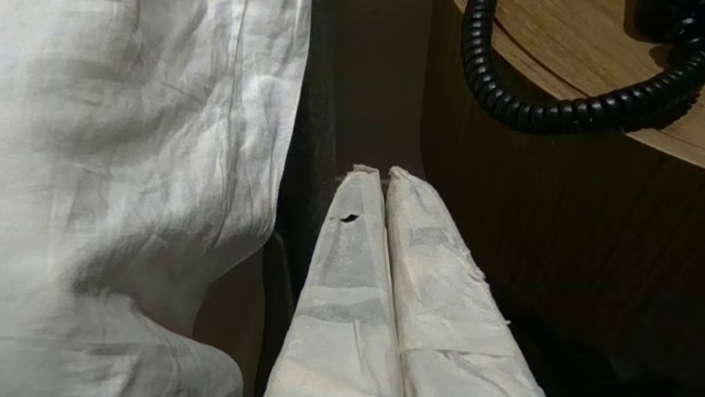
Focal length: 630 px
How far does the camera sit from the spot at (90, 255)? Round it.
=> 22cm
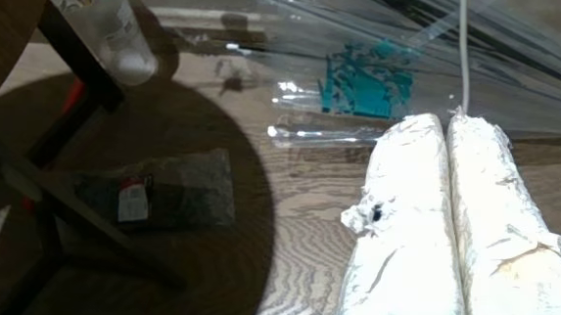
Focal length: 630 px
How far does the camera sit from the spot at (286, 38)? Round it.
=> 73cm
